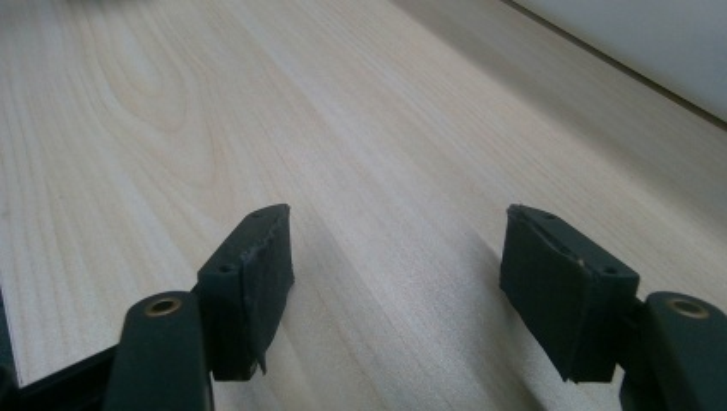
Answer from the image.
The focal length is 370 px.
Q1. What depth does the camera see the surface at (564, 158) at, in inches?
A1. ~5.1 inches.

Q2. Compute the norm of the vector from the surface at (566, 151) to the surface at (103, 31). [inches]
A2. ~8.1 inches.

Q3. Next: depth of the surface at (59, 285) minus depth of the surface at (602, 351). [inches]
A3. ~1.7 inches.

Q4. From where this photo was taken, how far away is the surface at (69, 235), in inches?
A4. ~4.6 inches.

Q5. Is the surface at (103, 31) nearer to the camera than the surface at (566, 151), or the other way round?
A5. The surface at (566, 151).

